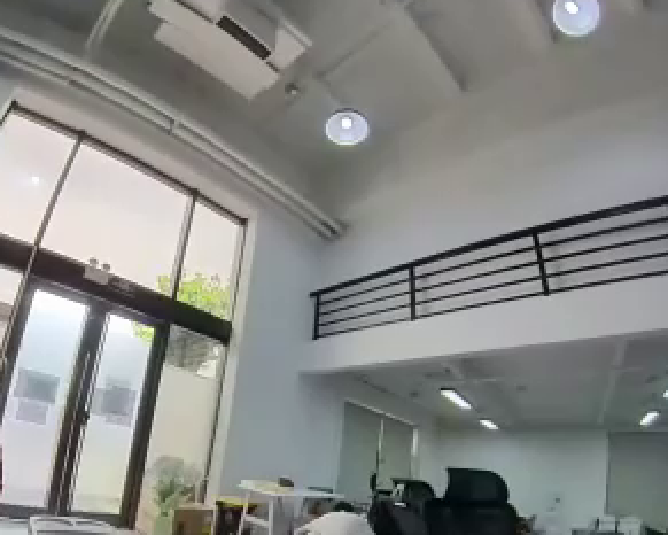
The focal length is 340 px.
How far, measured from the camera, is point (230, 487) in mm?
3534

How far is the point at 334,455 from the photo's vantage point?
17.609 feet

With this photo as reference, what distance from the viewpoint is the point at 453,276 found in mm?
4711

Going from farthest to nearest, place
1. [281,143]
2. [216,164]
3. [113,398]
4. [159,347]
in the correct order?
[281,143]
[216,164]
[159,347]
[113,398]

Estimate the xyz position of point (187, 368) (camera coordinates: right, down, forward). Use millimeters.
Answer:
(-1799, 1209, 3924)

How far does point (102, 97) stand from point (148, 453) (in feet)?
14.15

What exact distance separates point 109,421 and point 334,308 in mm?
3744

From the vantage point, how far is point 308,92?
17.311ft

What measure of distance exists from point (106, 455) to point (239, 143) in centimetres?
472.0

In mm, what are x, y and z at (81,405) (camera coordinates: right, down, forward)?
(-2486, 1269, 2629)

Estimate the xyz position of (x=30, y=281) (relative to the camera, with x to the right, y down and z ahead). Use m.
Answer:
(-2.895, -0.077, 2.609)

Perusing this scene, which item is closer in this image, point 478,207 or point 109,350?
point 109,350

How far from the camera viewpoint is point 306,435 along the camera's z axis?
4.93 meters

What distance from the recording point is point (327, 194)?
6.81m

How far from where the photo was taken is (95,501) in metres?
2.37

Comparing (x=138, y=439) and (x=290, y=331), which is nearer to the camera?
(x=138, y=439)

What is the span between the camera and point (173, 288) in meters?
4.08

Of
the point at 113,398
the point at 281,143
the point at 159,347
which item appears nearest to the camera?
the point at 113,398

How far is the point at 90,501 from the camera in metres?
2.33

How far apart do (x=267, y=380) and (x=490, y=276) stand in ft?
10.32

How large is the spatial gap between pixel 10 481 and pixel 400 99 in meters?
6.90

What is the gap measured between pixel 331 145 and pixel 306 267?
2.09 m
